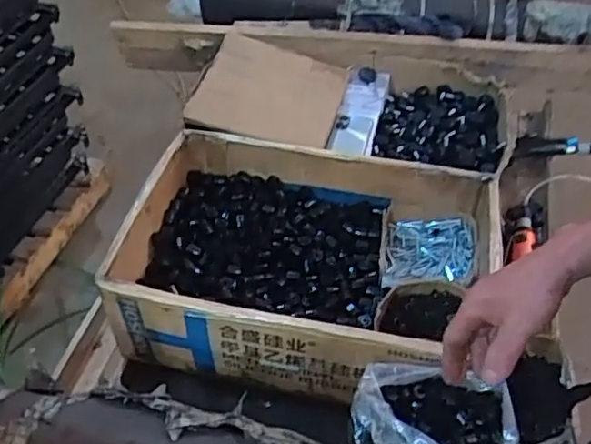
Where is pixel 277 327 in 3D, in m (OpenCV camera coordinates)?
(-0.022, 0.131, 0.779)

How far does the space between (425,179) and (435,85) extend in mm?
303

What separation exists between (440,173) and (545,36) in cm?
42.7

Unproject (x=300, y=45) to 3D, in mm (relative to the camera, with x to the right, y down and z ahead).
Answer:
(10, -362, 1288)

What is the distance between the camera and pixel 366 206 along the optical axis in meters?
1.050

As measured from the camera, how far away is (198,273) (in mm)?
968

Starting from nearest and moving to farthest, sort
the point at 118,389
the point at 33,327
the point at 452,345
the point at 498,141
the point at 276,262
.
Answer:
the point at 452,345 → the point at 118,389 → the point at 276,262 → the point at 498,141 → the point at 33,327

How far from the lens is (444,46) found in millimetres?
1197

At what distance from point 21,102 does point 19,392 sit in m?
1.625

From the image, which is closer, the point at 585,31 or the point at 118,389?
the point at 118,389

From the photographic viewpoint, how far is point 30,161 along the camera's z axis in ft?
7.128

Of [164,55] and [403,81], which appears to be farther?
[164,55]

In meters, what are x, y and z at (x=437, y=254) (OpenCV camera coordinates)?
(0.229, 0.052, 1.005)

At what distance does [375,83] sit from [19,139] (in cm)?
139.2

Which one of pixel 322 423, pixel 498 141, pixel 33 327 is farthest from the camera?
pixel 33 327

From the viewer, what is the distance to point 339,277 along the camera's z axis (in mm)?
997

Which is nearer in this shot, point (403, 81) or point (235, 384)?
point (235, 384)

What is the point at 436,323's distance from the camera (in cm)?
92.3

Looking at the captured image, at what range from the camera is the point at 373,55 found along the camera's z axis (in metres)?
1.212

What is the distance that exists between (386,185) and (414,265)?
137 millimetres

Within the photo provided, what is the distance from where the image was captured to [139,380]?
949mm

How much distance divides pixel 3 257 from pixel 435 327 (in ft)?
4.635

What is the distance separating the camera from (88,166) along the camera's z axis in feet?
7.197
